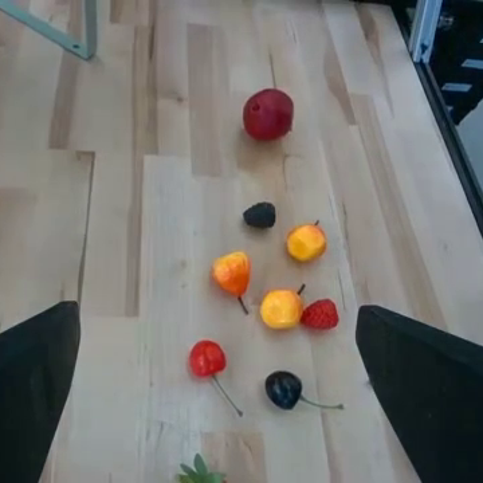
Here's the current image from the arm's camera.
[request] Which is the far one, the strawberry at [318, 317] or the red apple at [267, 112]?
[reply] the red apple
[request] I'm curious how wide the red apple at [267, 112] is.
[reply] 4.5 centimetres
